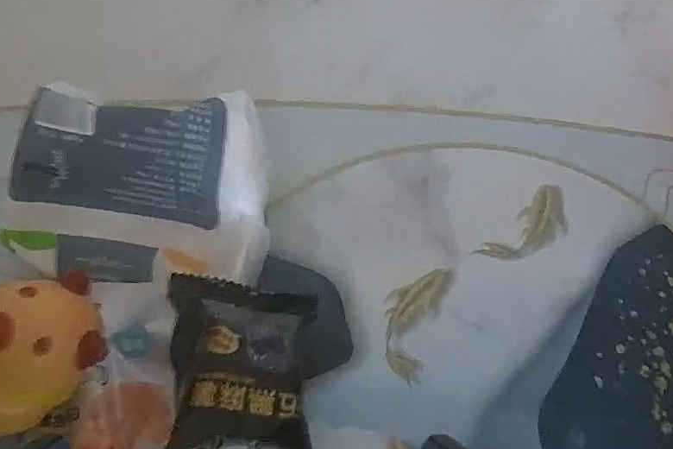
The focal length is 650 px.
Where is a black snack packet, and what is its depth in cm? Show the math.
Position in the image: (241, 419)
Edges: (178, 374), (301, 378)
Apparent span = sqrt((301 - 178)^2 + (378 - 374)^2) = 123 px
Physical span: about 4.1 cm
Depth = focal length * physical span / apparent span = 650 * 4.1 / 123 = 21.7 cm
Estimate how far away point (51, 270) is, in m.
0.265
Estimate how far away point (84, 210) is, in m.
0.247
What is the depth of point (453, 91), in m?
0.295
